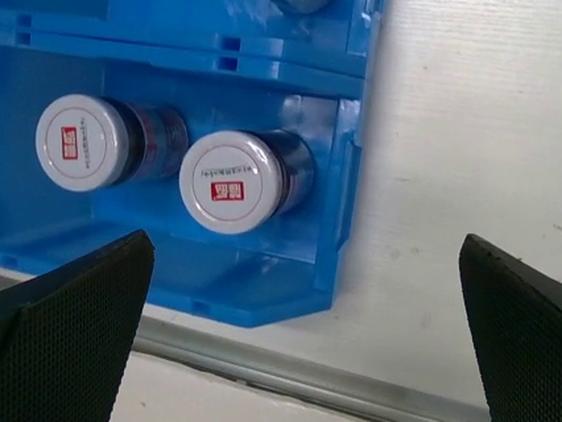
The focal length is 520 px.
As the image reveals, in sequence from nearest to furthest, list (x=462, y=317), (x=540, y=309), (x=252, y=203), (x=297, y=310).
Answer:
(x=540, y=309) < (x=252, y=203) < (x=297, y=310) < (x=462, y=317)

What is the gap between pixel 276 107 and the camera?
390mm

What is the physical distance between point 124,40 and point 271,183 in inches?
4.64

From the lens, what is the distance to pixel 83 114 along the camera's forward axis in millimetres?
330

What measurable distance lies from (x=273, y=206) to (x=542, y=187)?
18.9 cm

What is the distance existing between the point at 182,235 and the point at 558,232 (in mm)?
286

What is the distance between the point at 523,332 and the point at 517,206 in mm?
278

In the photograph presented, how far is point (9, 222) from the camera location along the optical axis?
37.0cm

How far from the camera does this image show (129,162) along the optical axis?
0.345 m

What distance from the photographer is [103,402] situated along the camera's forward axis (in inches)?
4.93

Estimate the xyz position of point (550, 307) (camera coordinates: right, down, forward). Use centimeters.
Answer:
(4.8, 1.7, 8.8)

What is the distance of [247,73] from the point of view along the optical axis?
0.280m

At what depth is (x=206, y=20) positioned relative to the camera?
0.397 m

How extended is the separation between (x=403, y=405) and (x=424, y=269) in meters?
0.110

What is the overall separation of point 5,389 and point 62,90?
13.54 inches

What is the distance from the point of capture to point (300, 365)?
42.0 centimetres

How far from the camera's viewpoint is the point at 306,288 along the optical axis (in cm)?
34.8

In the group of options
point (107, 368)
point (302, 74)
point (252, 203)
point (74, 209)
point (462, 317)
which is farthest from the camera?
point (74, 209)

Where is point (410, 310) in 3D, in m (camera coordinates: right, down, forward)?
(0.098, 0.074, 0.384)

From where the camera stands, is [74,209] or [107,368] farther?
[74,209]

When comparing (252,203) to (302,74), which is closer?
(302,74)

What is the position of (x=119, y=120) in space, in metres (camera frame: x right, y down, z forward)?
(-0.101, -0.057, 0.331)

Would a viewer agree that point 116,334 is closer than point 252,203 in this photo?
Yes
